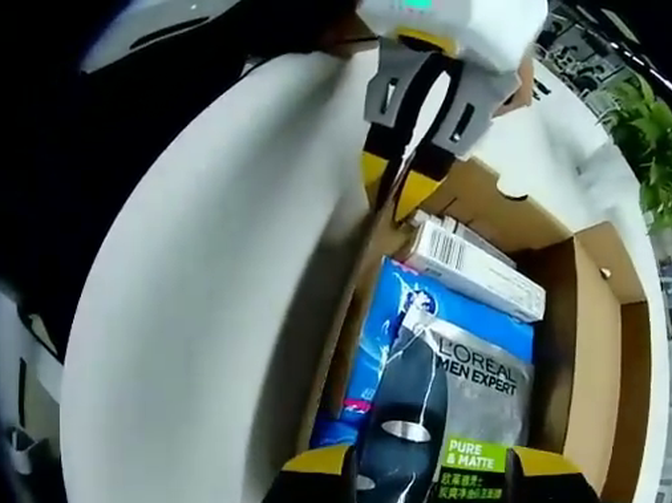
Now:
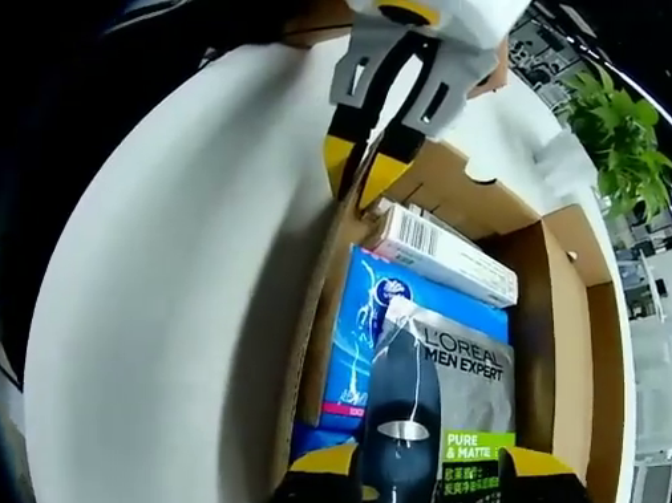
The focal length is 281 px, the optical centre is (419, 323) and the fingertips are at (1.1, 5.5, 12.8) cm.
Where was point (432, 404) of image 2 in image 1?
[438, 409]
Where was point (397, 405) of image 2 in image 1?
[404, 406]
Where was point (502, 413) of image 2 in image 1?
[511, 427]
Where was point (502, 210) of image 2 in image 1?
[534, 226]
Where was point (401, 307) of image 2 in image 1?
[418, 317]
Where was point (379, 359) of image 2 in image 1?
[392, 361]
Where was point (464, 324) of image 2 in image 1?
[481, 338]
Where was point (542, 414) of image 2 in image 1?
[555, 427]
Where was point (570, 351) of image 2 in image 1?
[594, 369]
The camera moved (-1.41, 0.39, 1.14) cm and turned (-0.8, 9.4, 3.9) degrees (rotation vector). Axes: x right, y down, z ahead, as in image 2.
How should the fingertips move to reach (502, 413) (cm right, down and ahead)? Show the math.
Same point in image 1: (511, 427)
Lens distortion: too large to triangulate
Estimated depth ≈ 17.7 cm
Right of the camera ≈ 5.6 cm
Down from the camera ≈ 6.1 cm
Offset = (right, down, depth) − fingertips = (5.6, 6.1, 17.7) − (1.1, 5.5, 12.8) = (4.5, 0.6, 4.9) cm
Between the fingers? no
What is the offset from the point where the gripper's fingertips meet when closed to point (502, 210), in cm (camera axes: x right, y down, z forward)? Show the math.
Same point in image 1: (534, 226)
Lens distortion: too large to triangulate
Estimated depth ≈ 22.5 cm
Right of the camera ≈ 7.4 cm
Down from the camera ≈ -10.0 cm
Offset = (right, down, depth) − fingertips = (7.4, -10.0, 22.5) − (1.1, 5.5, 12.8) = (6.3, -15.5, 9.7) cm
Between the fingers? no
